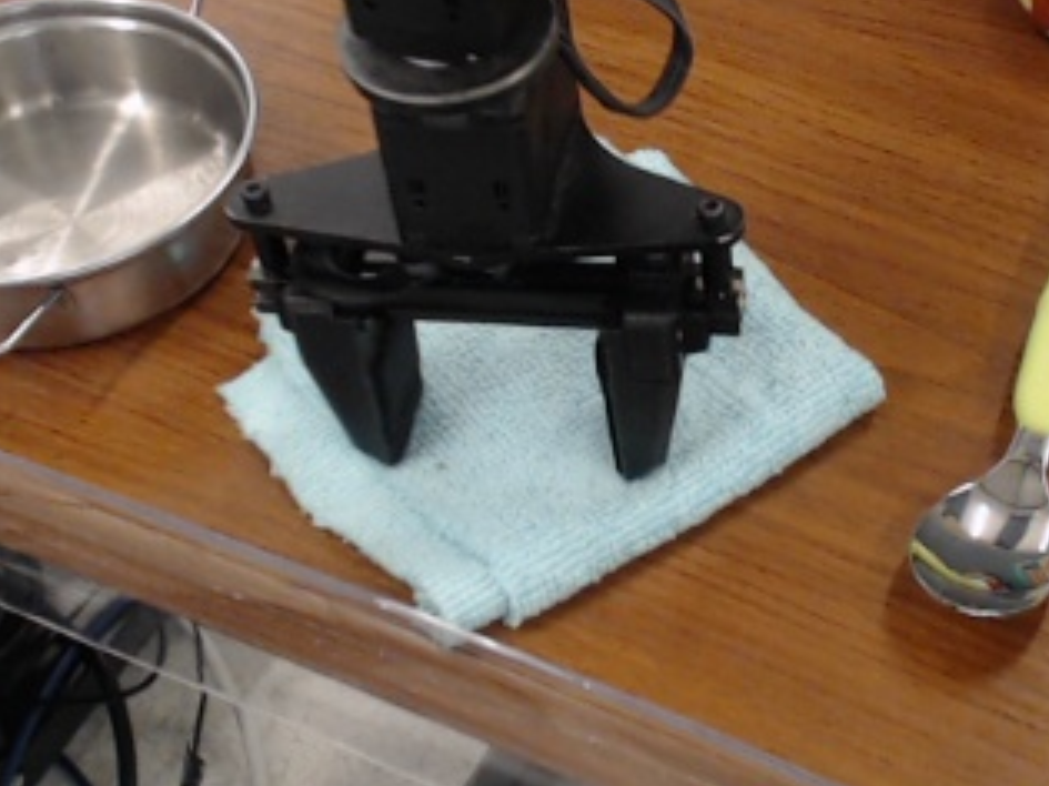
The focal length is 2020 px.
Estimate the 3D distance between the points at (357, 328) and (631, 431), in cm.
5.9
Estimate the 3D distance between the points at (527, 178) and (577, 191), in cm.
2.4
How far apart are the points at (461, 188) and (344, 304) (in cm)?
4.4
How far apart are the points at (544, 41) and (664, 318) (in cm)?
6.3
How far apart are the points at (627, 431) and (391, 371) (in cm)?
5.3
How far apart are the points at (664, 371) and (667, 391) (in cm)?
0.6
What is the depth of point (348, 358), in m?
0.41
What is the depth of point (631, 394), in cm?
40.3
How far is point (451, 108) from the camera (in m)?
0.35
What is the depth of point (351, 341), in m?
0.40
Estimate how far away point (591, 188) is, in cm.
39.4
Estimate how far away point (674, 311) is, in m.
0.39
